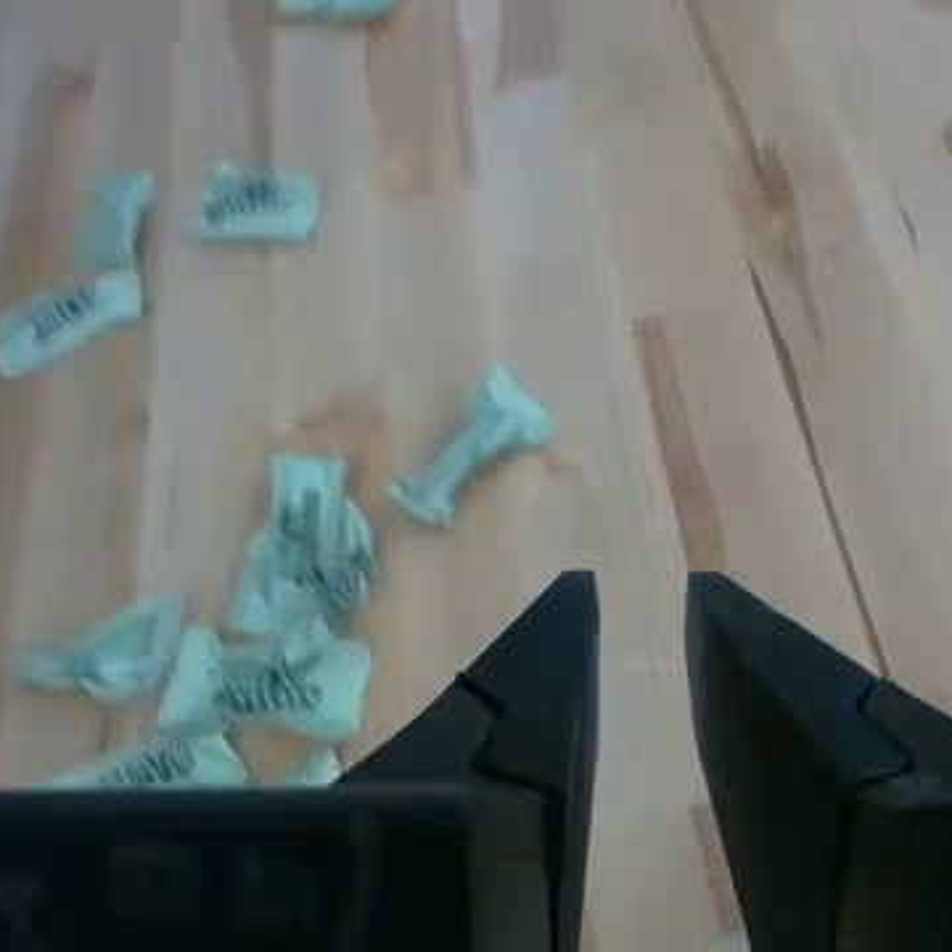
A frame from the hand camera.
Sideways move to line up with the scattered packets at (276, 572), please. Report lengths in centimetres. Round it. Spell it out.

Left: ten centimetres.

Along the direction of approach, how far does the scattered packets at (276, 572) lie ahead of the tips in centimetres? Round it. Spell it out.

Fourteen centimetres.

